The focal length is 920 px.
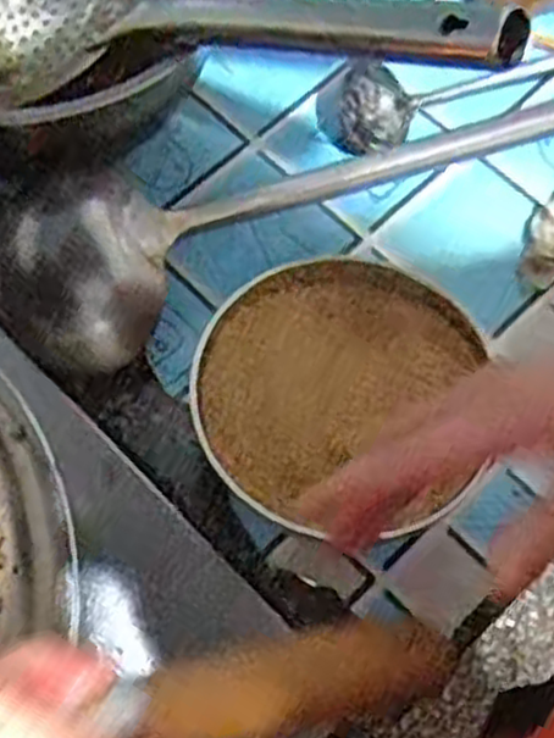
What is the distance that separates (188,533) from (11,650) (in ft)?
0.877

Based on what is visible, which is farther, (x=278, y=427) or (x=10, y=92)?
(x=10, y=92)

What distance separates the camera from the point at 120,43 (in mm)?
523

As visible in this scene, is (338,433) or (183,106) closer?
(338,433)

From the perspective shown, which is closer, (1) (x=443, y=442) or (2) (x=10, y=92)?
(1) (x=443, y=442)

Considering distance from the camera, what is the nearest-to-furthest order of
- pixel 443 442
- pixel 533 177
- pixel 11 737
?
pixel 11 737 < pixel 443 442 < pixel 533 177

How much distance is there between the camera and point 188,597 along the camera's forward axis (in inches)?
18.72

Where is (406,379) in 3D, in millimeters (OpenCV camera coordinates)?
(65, 6, 471)

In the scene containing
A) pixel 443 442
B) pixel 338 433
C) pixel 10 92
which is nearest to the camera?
pixel 443 442

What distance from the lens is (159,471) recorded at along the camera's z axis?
0.509m

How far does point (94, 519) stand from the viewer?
0.496 metres

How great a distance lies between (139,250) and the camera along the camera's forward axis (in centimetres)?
50.0

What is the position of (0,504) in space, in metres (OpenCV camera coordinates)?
(-0.142, 0.070, 0.462)

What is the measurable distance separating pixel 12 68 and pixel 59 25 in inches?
1.60

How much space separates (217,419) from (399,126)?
265mm

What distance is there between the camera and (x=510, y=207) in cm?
60.9

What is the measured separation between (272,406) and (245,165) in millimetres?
220

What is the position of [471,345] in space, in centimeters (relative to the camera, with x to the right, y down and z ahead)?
(10.0, -1.1, 48.2)

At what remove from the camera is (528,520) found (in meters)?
0.291

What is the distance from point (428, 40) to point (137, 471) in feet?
0.872

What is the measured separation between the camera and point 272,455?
445 mm

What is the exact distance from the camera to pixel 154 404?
52.6 cm

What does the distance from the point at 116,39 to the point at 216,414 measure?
0.736ft
